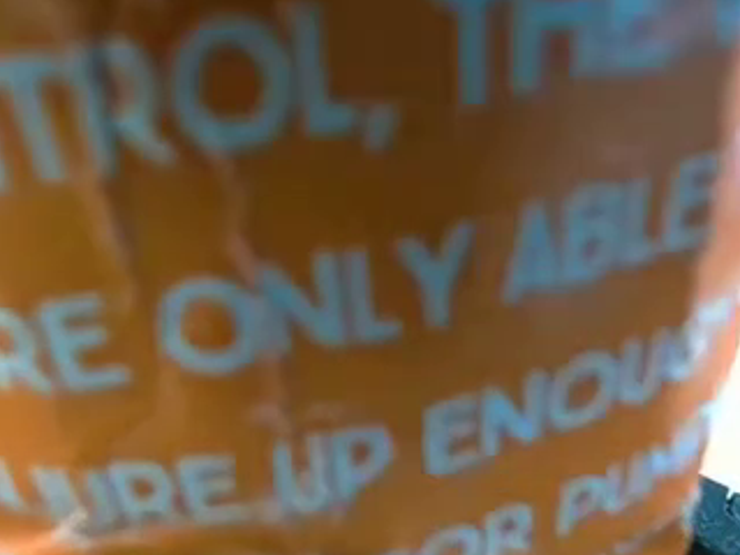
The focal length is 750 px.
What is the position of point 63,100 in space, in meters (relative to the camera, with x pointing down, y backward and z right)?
(-0.010, -0.041, -0.018)

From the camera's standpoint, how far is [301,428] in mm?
50

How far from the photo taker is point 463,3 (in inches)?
1.74

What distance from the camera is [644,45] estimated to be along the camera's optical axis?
0.157 feet

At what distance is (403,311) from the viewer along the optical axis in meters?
0.049

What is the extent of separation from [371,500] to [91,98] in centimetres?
3.2

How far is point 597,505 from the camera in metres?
0.060

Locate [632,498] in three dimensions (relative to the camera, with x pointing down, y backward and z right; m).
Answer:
(0.018, -0.062, 0.021)

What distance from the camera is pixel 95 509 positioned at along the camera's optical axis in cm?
5.0

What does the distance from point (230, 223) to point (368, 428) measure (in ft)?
0.055

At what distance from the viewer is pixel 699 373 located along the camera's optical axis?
60 mm

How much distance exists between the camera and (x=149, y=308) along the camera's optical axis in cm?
4.6

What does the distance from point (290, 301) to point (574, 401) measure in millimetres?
22

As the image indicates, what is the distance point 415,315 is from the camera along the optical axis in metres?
0.049

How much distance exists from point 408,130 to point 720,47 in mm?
21

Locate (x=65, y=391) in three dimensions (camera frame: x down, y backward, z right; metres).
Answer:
(0.007, -0.047, -0.020)

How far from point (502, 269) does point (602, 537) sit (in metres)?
0.027
